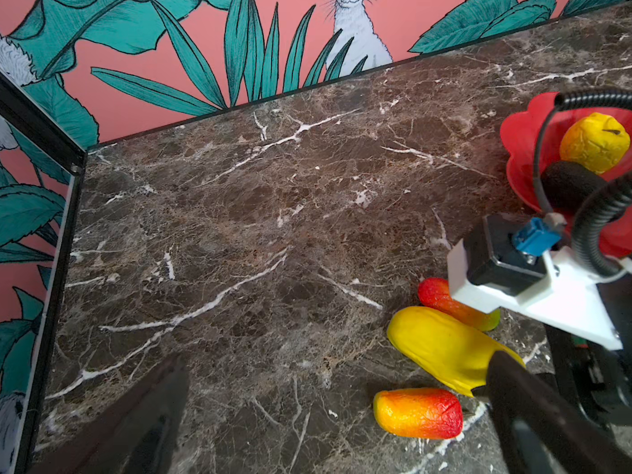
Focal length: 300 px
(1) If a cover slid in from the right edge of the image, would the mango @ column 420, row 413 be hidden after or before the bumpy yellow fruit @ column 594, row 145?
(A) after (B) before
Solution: (A)
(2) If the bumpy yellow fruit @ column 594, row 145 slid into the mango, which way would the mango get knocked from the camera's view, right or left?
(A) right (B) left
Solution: (B)
